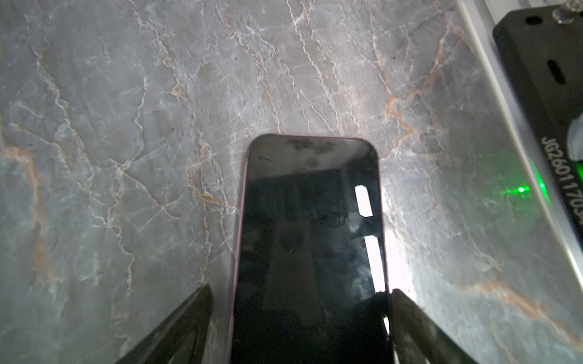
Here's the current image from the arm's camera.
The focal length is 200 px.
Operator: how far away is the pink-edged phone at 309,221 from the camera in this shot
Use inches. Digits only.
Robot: 4.2
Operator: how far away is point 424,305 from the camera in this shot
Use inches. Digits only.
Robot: 3.8
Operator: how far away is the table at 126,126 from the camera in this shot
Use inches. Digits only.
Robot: 5.0
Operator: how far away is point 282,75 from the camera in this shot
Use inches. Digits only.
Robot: 5.1
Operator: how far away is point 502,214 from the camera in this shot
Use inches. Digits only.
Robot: 4.1
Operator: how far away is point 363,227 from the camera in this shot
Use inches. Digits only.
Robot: 4.1
